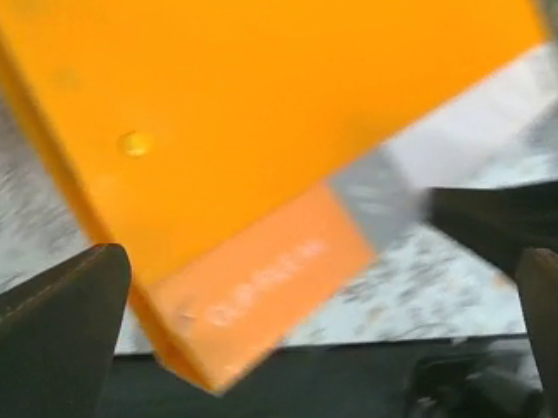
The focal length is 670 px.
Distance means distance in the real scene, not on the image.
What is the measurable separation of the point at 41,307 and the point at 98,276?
25 millimetres

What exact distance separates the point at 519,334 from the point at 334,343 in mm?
298

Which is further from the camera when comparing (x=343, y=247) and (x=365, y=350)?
(x=365, y=350)

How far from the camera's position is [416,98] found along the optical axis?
28.4 centimetres

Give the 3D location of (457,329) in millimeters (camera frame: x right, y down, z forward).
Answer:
(152, 102, 565)

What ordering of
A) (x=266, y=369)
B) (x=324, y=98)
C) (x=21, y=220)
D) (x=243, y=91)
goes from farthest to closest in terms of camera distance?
1. (x=266, y=369)
2. (x=21, y=220)
3. (x=324, y=98)
4. (x=243, y=91)

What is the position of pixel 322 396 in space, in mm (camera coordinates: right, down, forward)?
(30, 125, 455)

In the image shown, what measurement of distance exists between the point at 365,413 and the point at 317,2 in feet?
1.10

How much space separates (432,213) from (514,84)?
0.09 meters

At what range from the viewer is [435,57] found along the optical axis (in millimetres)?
292

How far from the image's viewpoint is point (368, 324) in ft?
1.54

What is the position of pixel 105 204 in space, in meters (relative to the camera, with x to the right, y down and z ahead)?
(-0.050, -0.001, 0.197)

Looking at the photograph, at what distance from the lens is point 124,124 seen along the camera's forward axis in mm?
204

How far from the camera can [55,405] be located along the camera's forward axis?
117 mm

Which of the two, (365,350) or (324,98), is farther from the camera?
(365,350)

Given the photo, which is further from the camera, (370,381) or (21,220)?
(370,381)

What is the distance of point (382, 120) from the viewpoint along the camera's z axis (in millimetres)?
271

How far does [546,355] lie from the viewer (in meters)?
0.13

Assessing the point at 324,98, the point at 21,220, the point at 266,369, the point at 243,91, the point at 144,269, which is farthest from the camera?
the point at 266,369

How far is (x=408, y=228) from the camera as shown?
0.864ft

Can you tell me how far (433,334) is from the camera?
0.54 meters

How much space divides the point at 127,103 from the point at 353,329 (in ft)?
0.96

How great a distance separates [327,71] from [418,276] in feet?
0.91
